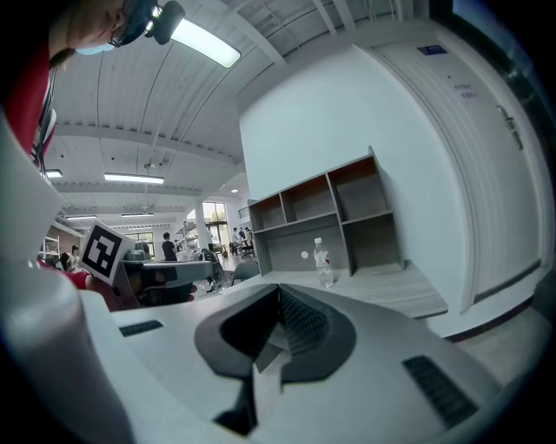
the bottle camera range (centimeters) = 53.5
